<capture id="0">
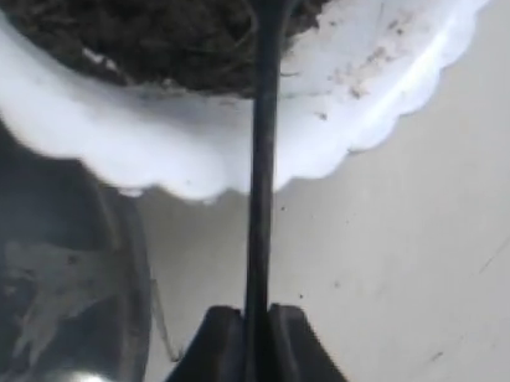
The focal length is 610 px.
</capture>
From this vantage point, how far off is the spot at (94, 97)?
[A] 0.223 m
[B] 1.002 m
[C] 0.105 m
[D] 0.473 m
[C] 0.105 m

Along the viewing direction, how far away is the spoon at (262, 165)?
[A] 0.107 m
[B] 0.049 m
[A] 0.107 m

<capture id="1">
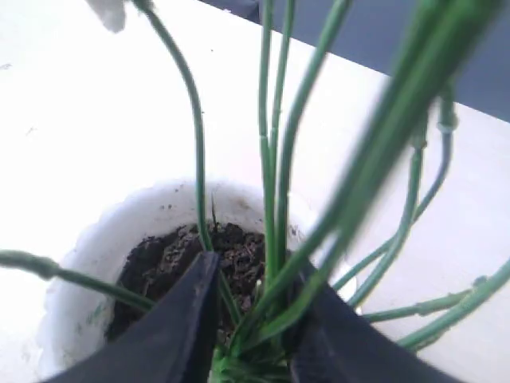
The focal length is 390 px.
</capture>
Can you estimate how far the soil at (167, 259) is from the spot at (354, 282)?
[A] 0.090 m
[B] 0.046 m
[A] 0.090 m

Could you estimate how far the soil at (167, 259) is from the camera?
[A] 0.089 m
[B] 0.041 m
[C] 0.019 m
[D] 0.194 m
[D] 0.194 m

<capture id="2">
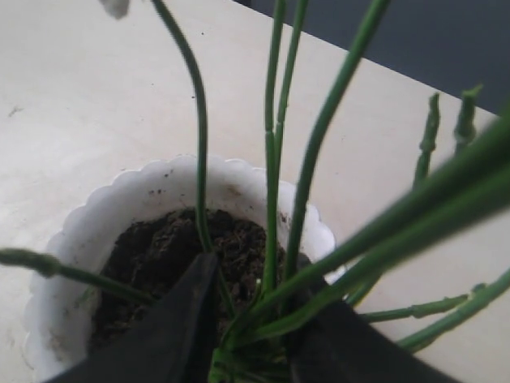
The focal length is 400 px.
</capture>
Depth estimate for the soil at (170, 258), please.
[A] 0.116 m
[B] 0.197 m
[B] 0.197 m

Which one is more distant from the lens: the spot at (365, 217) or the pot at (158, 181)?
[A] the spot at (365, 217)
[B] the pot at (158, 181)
[A] the spot at (365, 217)

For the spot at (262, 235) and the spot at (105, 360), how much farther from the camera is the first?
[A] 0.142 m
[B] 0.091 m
[A] 0.142 m

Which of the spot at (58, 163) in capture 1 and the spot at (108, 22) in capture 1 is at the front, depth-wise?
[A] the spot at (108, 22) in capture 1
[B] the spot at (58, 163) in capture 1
[B] the spot at (58, 163) in capture 1

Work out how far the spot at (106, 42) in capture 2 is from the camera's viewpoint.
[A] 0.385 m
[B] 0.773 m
[A] 0.385 m

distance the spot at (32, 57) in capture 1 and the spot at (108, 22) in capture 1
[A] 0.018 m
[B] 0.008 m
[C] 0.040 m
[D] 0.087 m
[D] 0.087 m

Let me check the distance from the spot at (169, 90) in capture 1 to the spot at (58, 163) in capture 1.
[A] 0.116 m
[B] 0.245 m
[A] 0.116 m

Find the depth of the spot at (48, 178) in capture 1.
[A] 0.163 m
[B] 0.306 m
[B] 0.306 m

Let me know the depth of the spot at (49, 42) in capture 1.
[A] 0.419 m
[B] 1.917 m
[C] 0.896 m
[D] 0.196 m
[A] 0.419 m

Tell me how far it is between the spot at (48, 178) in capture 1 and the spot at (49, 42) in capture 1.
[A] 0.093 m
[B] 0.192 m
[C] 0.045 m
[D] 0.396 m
[B] 0.192 m

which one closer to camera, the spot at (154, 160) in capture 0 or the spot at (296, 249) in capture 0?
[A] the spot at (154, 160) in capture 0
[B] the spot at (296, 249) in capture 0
[A] the spot at (154, 160) in capture 0

